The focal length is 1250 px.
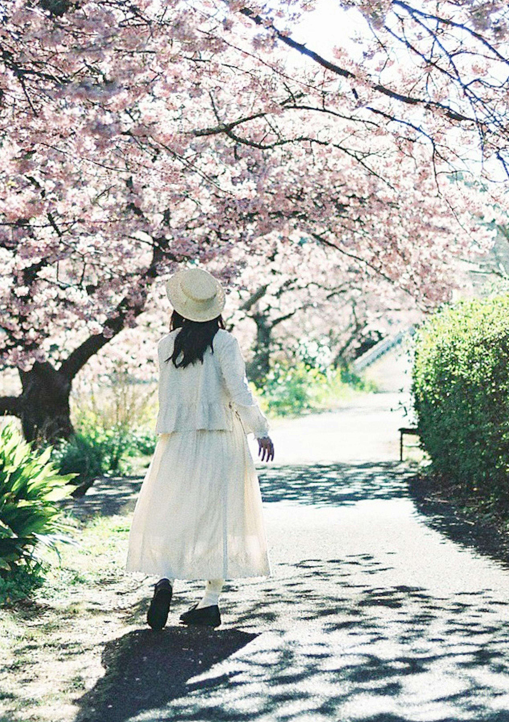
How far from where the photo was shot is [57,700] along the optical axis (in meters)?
5.50

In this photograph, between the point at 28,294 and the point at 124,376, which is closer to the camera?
the point at 28,294

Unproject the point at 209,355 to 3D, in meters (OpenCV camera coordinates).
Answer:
(-0.25, -0.03, 6.87)

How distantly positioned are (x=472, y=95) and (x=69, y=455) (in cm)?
996

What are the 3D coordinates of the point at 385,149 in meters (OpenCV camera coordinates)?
(1.49, -2.40, 14.19)

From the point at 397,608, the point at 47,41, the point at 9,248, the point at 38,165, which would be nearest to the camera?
the point at 47,41

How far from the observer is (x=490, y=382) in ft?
36.0

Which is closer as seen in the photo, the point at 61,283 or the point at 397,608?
the point at 397,608

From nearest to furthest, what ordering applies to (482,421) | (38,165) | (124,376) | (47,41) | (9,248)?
(47,41)
(38,165)
(482,421)
(9,248)
(124,376)

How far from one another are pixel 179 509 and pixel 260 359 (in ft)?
105

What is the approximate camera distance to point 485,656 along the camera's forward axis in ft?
20.2

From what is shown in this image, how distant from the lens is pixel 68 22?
6.41 meters

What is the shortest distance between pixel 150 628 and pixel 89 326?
908 cm

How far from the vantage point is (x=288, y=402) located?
33718mm

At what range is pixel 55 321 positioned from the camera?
15040 mm

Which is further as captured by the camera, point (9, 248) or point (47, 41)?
point (9, 248)

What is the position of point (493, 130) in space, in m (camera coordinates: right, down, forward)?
(1.61, -1.55, 8.45)

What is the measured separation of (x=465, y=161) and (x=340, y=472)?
8.01m

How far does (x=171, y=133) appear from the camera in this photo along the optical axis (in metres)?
10.5

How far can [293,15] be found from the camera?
837 cm

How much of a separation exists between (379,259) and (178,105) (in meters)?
5.49

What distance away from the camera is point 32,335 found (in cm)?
1470

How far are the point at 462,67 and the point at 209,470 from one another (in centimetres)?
414
